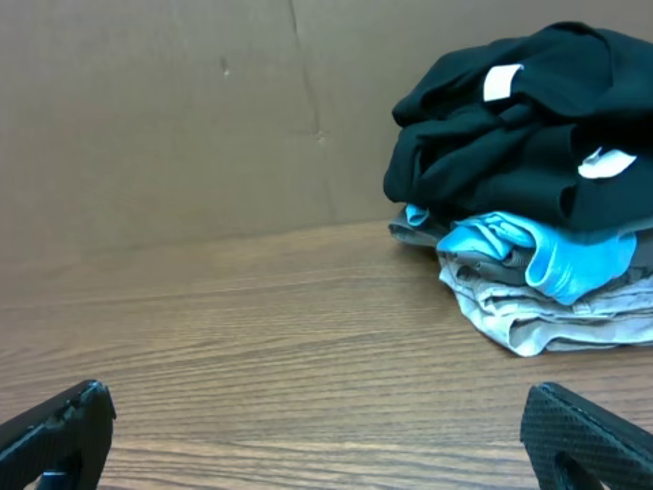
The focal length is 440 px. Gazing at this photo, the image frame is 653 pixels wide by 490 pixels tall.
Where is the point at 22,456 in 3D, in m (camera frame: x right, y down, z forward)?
(-0.047, 0.033, 0.066)

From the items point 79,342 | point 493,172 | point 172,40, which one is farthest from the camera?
point 172,40

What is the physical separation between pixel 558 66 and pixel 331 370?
311mm

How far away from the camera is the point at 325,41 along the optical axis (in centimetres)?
52.6

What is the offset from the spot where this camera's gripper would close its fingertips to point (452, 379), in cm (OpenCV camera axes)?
(9.9, 6.9, 24.7)

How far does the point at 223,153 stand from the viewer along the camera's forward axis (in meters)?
0.612

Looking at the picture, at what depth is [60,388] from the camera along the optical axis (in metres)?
0.416

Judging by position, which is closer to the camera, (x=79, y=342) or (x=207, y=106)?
(x=79, y=342)

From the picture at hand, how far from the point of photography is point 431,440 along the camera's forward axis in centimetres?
29.6

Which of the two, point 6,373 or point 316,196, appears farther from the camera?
point 316,196

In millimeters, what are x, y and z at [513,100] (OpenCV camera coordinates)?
(150, -117, 356)

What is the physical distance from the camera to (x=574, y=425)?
7.8 centimetres

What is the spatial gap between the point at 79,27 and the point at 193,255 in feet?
1.083

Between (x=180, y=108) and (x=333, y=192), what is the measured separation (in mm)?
237

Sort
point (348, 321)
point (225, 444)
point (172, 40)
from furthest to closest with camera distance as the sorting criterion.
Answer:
point (172, 40) > point (348, 321) > point (225, 444)

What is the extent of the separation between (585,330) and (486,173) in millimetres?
143

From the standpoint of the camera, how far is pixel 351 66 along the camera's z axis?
0.536 m

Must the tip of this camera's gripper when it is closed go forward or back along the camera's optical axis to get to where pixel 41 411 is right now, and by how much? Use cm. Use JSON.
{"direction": "back", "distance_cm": 2.1}

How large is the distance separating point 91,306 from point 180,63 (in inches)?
13.07

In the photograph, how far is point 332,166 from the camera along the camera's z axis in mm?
603

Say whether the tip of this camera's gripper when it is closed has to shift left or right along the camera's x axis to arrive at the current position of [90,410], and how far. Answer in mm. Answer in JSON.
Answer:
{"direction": "left", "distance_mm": 44}

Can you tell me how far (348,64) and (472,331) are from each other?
345 millimetres

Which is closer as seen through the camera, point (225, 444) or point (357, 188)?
point (225, 444)

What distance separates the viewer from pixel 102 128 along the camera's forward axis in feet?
2.020

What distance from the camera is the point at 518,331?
352mm

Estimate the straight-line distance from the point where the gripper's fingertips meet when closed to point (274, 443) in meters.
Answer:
0.248

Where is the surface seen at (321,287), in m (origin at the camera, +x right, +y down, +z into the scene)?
(-0.006, 0.048, 0.498)
